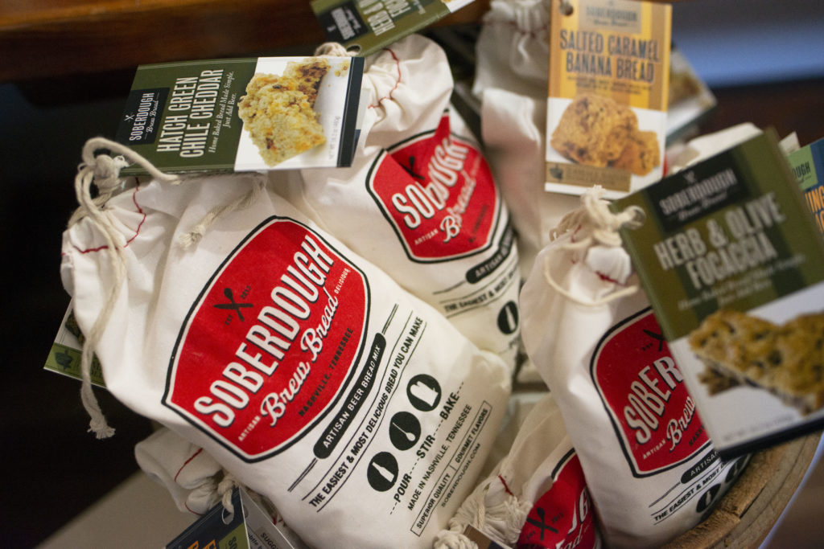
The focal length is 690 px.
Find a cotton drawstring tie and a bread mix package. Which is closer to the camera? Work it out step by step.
Cotton drawstring tie: at (113, 246), depth ≈ 31.9 cm
Bread mix package: at (423, 198), depth ≈ 40.5 cm
Compare the depths: 31.9 < 40.5
Closer to the camera: cotton drawstring tie
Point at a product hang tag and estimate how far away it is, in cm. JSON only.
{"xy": [244, 113], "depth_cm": 34.1}
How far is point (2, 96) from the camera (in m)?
0.450
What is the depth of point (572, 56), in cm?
44.3
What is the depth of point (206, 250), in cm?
33.9
